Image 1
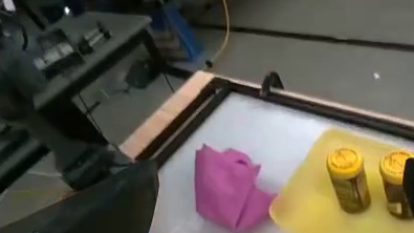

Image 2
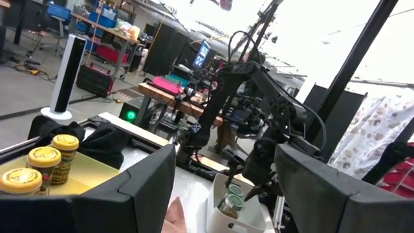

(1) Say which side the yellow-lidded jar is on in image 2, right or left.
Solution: left
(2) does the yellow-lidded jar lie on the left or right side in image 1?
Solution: right
